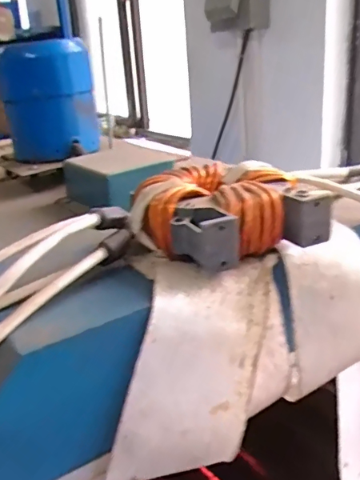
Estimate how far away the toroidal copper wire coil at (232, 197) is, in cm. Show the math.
Edge pixels: (132, 205), (283, 207)
True size ~ 11.5 cm
Size in pixels = sqrt((283 - 132)**2 + (207 - 205)**2) = 151 px
Focal length ~ 470 px
Distance = focal length * true size / size in pixels = 470 * 11.5 / 151 = 35.8 cm
